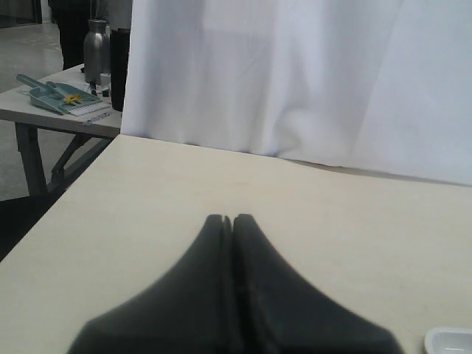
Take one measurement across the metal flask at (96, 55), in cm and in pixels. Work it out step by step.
Real size ≈ 15.2 cm
Edge pixels: (96, 19), (96, 83)
Apparent size = 83 - 19 = 64 px
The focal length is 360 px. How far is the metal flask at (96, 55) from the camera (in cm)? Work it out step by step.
Depth = focal length * real size / apparent size = 360 * 15.2 / 64 = 85.5 cm
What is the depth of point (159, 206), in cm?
48.0
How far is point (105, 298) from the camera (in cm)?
33.9
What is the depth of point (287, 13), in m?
0.566
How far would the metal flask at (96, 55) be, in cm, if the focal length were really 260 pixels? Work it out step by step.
Depth = focal length * real size / apparent size = 260 * 15.2 / 64 = 61.8 cm
